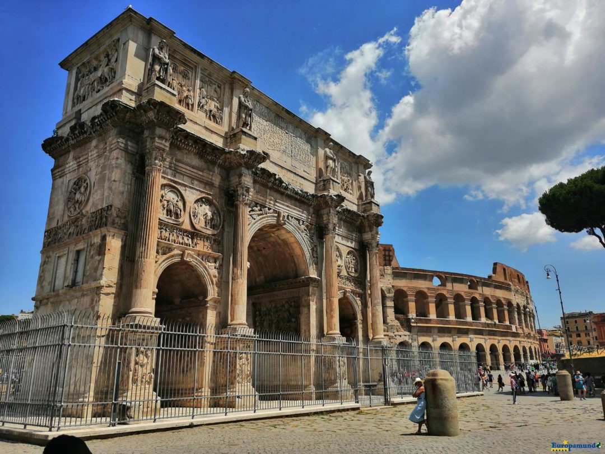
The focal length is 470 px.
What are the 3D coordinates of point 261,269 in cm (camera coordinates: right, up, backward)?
(-174, -181, -2002)

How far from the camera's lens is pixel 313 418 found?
11648mm

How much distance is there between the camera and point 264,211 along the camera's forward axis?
17.1 m

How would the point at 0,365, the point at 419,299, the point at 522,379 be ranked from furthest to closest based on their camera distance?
the point at 419,299 → the point at 522,379 → the point at 0,365

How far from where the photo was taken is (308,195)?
18906 millimetres

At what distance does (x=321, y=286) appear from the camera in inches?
741

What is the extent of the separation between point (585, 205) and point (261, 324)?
70.4ft

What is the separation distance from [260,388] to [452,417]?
9.32 metres

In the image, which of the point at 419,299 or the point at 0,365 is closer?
the point at 0,365

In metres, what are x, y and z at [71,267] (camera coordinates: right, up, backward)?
(-6.21, -1.09, -12.56)

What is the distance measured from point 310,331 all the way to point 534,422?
28.8 feet

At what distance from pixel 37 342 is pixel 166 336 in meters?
4.88

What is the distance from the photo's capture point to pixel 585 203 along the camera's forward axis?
28.2 m

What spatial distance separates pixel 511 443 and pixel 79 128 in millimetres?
13407

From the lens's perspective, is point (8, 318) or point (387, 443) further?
point (8, 318)

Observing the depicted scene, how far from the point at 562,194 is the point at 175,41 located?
83.9ft

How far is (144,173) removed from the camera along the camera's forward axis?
43.0 feet

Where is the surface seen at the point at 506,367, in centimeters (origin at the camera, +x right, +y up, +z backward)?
(1911, -1318, -4372)

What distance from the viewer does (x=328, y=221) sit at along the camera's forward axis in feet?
63.4

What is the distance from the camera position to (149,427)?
8.88 metres

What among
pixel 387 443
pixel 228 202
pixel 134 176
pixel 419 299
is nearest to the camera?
pixel 387 443

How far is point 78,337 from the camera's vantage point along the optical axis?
11.2 metres

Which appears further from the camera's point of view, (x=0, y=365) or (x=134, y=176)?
(x=134, y=176)
